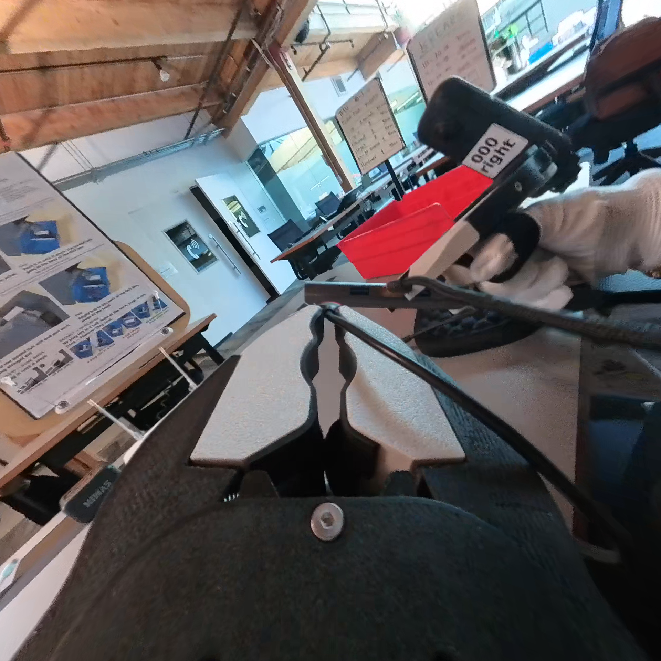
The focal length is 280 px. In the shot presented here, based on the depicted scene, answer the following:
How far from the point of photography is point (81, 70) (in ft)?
10.002

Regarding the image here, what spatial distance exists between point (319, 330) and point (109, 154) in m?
5.668

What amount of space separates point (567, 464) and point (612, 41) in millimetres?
2045

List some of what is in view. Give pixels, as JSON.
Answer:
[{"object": "black cable", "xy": [447, 389]}]

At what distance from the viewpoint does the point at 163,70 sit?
345.8 centimetres

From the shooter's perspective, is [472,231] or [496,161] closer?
[472,231]

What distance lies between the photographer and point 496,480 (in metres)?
0.059

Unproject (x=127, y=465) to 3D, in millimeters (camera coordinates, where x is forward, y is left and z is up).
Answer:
(62, 46, -30)

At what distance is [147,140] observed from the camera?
4363mm

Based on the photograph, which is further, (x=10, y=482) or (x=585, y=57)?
(x=585, y=57)

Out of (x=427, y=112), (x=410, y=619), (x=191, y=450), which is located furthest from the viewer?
(x=427, y=112)

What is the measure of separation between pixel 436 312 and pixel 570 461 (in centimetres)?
18.9

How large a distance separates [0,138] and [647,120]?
4.906 meters

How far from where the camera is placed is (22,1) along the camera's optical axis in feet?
7.249

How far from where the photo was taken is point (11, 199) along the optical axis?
50.7 centimetres

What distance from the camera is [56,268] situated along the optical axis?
1.669ft

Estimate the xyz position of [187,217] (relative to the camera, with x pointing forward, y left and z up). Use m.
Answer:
(4.717, 2.433, 1.918)

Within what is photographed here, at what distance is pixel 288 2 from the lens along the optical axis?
3493mm
